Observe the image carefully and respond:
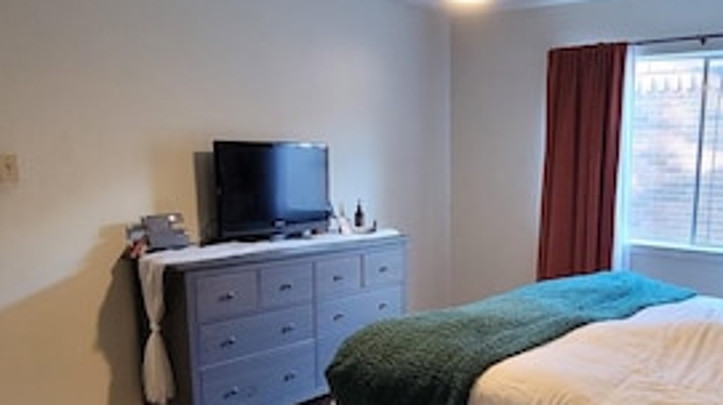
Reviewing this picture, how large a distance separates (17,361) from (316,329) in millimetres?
1370

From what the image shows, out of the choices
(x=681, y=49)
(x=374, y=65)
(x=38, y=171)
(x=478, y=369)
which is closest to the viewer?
(x=478, y=369)

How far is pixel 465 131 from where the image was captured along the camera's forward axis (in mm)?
4891

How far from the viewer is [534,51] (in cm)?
448

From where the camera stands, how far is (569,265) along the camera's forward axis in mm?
4219

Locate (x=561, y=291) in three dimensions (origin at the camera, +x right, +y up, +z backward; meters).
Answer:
(0.92, -0.41, -2.87)

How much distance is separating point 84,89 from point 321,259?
1.35 metres

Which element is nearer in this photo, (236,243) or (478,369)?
(478,369)

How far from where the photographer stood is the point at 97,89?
3366 mm

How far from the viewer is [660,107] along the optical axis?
3.95 m

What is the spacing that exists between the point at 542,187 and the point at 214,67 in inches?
84.9

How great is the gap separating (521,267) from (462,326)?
247cm

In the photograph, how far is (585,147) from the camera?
4.13m

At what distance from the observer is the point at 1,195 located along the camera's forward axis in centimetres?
310

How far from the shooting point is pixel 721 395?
1.71 meters

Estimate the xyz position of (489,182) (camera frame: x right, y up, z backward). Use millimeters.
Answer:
(963, 126, -4763)

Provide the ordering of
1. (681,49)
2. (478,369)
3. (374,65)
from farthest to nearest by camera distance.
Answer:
(374,65)
(681,49)
(478,369)

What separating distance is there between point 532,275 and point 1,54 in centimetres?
324

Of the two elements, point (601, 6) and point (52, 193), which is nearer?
point (52, 193)

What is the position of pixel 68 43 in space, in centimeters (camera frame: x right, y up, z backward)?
(-125, 66, -328)

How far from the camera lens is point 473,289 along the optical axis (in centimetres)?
492

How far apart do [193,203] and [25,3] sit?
3.65ft

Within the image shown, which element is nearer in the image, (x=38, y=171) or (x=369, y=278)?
(x=38, y=171)
